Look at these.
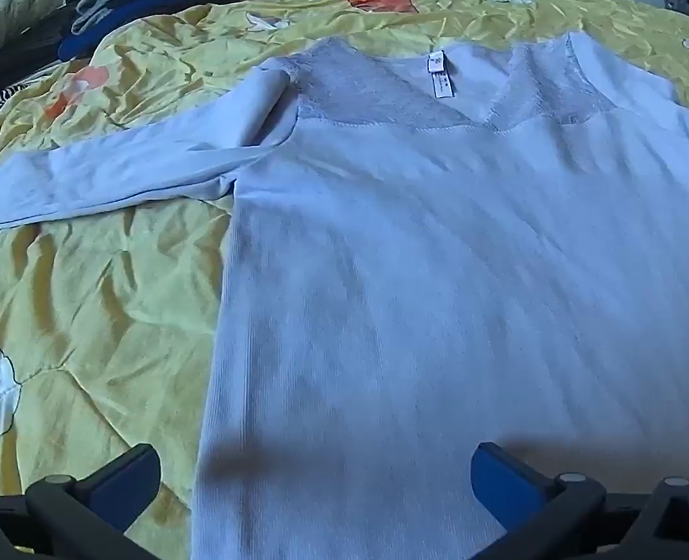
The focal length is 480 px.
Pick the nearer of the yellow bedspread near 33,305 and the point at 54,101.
yellow bedspread near 33,305
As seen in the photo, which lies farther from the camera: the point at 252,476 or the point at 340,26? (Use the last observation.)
point at 340,26
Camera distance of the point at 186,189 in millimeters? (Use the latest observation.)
271
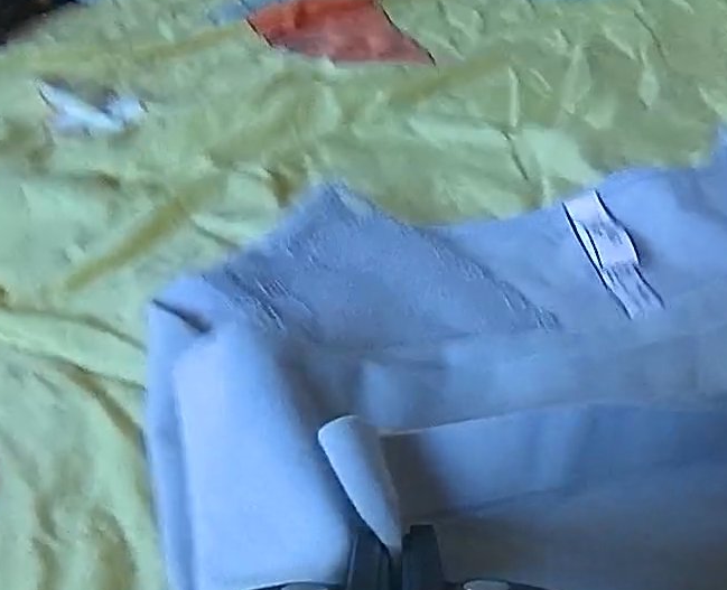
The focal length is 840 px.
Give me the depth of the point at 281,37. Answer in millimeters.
473
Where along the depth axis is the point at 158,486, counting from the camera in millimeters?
203
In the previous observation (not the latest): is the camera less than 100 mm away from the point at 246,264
Nope
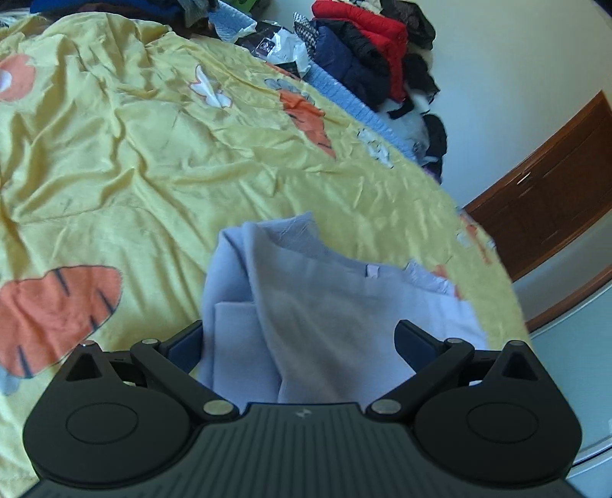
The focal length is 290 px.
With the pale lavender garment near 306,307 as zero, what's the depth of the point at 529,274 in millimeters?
1830
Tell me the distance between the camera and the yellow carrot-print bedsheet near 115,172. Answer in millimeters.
151
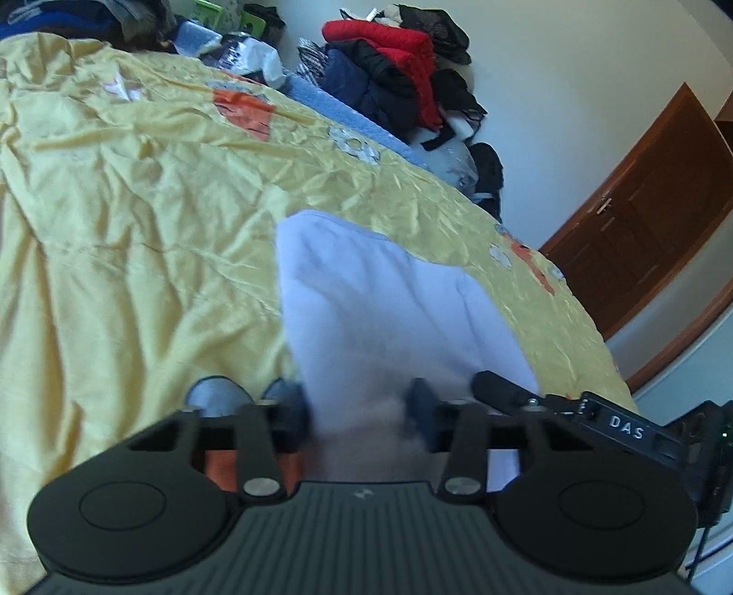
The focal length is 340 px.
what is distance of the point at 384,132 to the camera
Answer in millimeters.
611
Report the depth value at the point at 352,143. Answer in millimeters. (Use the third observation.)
440
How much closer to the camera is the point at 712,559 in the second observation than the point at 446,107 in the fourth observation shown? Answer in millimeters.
1229
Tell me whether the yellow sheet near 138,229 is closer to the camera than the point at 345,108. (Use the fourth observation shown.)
Yep
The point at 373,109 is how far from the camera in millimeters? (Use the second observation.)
378
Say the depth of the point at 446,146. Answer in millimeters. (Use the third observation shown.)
1754
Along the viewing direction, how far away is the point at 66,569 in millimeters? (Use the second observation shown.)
191
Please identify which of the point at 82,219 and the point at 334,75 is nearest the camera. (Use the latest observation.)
point at 82,219
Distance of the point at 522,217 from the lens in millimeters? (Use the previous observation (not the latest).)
1808
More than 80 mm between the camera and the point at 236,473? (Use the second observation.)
Yep
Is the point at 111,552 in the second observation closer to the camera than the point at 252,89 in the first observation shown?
Yep
